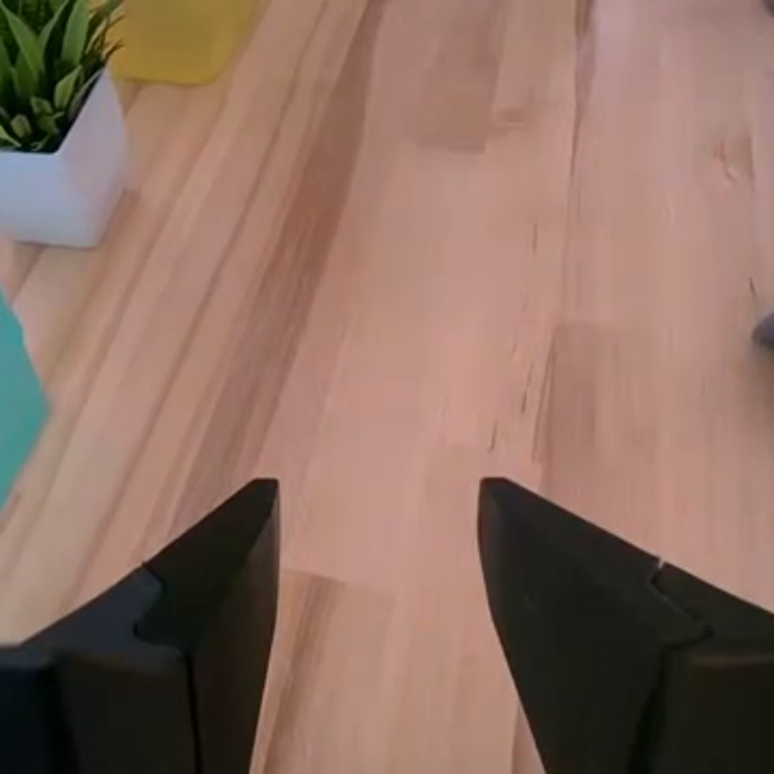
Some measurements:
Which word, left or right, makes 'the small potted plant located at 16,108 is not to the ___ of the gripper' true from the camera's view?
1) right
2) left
1
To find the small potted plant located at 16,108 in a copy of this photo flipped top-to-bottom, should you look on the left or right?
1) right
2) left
2
